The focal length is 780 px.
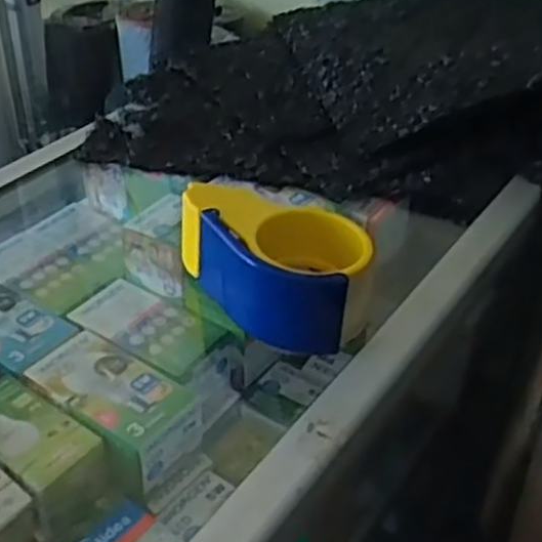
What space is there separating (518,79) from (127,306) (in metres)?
0.39

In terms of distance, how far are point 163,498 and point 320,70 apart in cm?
44.9

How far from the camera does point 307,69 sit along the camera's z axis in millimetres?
802

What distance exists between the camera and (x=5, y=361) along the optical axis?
58.5 centimetres

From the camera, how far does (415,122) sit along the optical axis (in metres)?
0.69

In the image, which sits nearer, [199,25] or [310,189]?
[310,189]

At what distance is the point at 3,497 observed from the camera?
0.49 meters

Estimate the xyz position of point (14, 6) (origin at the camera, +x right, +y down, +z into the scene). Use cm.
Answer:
(-63.1, -65.1, 191.8)

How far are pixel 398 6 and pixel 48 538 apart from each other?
700 millimetres

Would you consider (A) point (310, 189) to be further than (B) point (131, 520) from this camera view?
Yes

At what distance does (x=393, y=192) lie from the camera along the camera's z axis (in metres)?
0.66

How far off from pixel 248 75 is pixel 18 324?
0.38 m

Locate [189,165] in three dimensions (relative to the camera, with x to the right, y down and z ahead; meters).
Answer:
(-0.073, -0.094, 0.693)

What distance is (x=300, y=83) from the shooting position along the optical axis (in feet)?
2.62

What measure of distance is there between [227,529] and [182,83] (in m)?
0.56

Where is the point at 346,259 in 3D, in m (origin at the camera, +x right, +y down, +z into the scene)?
(0.050, -0.007, 0.518)

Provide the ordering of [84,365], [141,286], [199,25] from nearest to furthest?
[84,365] → [141,286] → [199,25]

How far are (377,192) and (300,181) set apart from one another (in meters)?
0.07

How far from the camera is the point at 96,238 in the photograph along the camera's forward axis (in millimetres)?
717

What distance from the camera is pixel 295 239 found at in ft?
1.73

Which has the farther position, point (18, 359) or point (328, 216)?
point (18, 359)

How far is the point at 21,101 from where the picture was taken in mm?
2012

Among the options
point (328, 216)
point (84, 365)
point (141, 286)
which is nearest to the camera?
point (328, 216)
